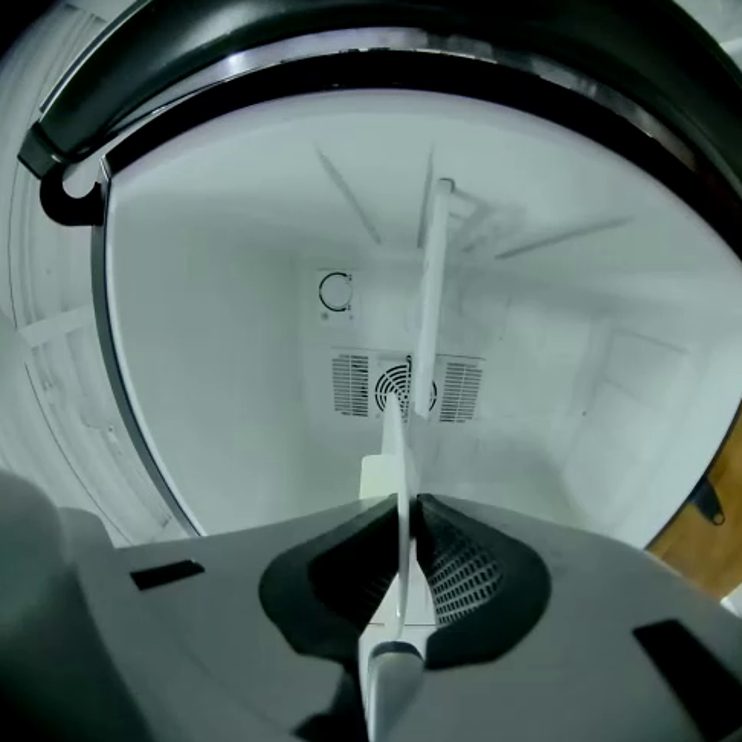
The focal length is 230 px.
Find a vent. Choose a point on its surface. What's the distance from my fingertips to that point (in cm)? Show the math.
Where the fingertips would meet: pixel (391, 489), depth: about 10.7 cm
Vent: pixel (348, 367), depth: about 31.7 cm
Forward = object depth - fingertip depth = 31.7 - 10.7 = 21.0 cm
Right of the fingertips: about -7.2 cm
Down from the fingertips: about -7.2 cm
Straight-line distance = sqrt(forward^2 + right^2 + down^2) = sqrt(21.0^2 + (-7.2)^2 + (-7.2)^2) = 23.3 cm
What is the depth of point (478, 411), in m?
0.334
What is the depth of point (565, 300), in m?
0.267
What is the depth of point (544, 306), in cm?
27.6
